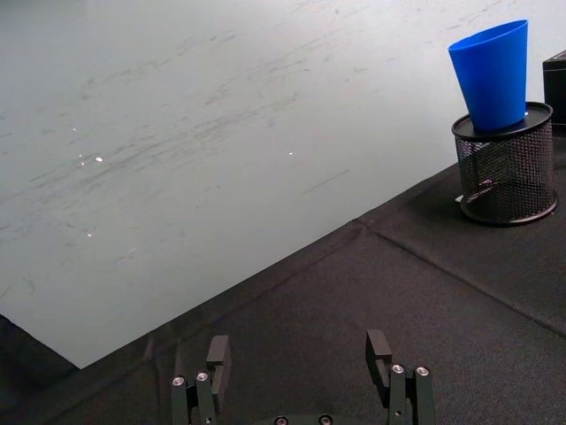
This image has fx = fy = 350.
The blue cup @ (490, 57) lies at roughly 292 mm from the camera.
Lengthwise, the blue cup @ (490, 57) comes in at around 94 mm.
